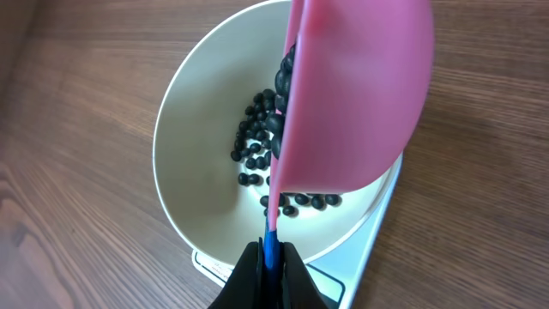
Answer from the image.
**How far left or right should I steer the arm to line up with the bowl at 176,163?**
Just about 7.3 cm left.

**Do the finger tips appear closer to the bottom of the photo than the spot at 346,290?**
No.

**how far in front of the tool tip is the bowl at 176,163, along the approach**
About 11.7 cm along the axis.

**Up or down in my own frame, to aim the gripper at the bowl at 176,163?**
Move the gripper down.

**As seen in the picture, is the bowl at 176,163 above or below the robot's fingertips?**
The bowl at 176,163 appears above the robot's fingertips in the picture.

